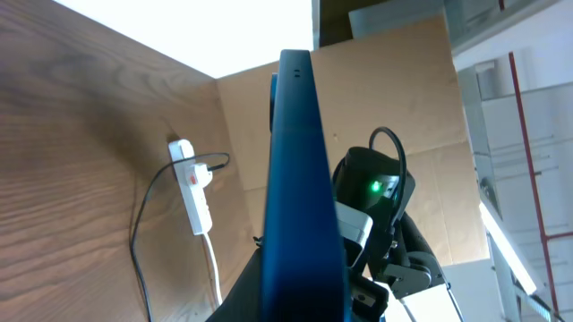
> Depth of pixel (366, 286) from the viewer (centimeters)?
22.5 centimeters
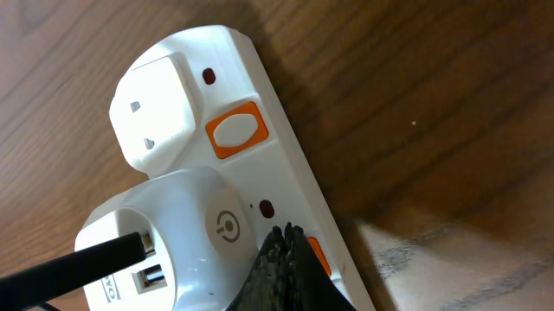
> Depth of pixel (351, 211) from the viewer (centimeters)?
11.2 centimeters
